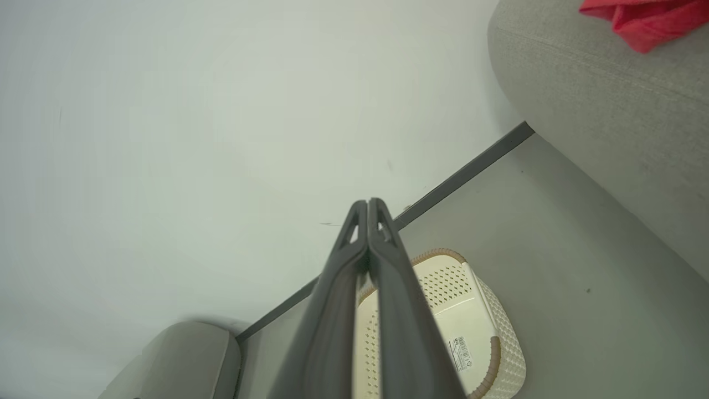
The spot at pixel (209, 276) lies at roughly 94.9 centimetres from the camera.
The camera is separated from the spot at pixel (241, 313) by 111.8 centimetres.
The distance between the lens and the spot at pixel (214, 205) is 73.8 centimetres.
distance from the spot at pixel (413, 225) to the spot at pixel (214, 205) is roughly 55.3 centimetres
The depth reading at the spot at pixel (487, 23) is 47.2 centimetres.
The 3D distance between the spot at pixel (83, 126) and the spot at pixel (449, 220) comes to 84.9 centimetres.
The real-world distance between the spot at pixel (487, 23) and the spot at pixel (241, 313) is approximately 123.5 centimetres.
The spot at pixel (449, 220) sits 69.2 centimetres from the camera.
